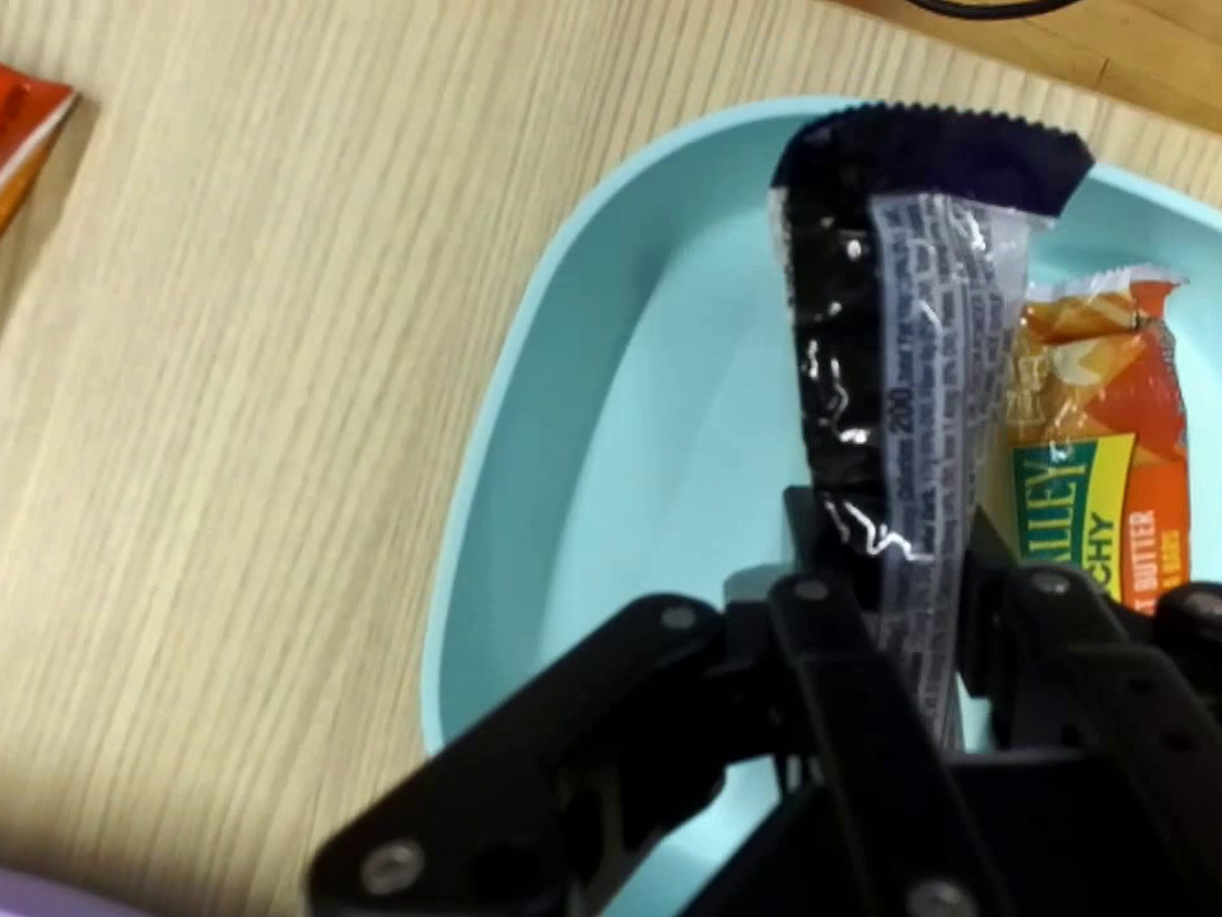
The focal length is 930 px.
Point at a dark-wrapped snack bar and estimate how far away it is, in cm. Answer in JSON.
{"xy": [920, 343], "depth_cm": 14.2}
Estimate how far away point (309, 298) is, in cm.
21.5
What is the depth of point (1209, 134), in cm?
21.4
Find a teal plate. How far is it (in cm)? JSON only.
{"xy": [662, 406], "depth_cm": 21.9}
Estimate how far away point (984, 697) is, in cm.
13.3
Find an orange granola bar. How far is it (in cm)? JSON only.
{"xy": [1097, 446], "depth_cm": 19.1}
